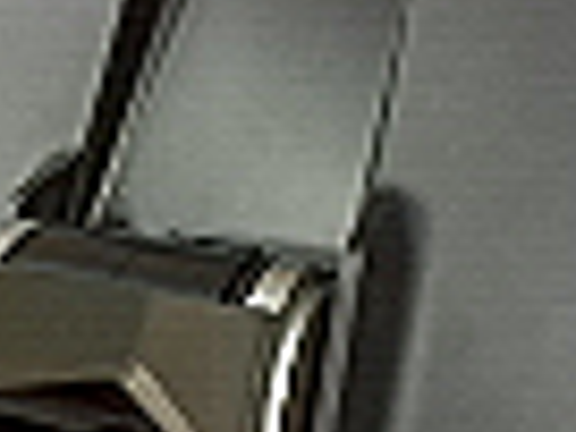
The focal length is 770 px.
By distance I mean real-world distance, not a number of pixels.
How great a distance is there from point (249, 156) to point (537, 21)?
0.188 m

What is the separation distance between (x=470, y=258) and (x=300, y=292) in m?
0.102

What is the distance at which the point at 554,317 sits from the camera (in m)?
0.384

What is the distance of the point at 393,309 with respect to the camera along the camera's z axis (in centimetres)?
40.2

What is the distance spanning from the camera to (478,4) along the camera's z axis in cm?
43.6

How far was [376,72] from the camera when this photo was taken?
18.83 inches

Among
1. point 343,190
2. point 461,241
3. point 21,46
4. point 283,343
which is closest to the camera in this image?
point 283,343

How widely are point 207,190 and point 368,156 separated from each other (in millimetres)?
106

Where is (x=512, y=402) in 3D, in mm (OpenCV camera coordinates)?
(113, 94, 378)

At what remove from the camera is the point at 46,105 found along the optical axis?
19.83 inches

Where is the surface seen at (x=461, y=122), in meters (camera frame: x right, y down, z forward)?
(0.095, -0.051, 0.421)

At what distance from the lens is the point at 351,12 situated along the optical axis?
49.9cm

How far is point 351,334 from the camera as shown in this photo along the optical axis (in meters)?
0.402

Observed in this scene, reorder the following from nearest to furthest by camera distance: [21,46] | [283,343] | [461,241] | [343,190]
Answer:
[283,343], [461,241], [343,190], [21,46]

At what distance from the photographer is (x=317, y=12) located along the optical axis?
0.507 m

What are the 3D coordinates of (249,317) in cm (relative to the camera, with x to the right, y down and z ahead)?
(-1.6, 4.4, 32.5)

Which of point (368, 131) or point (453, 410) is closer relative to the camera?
point (453, 410)

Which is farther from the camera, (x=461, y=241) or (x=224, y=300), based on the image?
(x=461, y=241)

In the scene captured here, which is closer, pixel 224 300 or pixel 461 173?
pixel 224 300

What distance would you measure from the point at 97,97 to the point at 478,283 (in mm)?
268

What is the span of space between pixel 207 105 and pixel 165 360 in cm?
26.4

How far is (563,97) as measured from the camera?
0.411 metres

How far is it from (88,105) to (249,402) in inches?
9.80
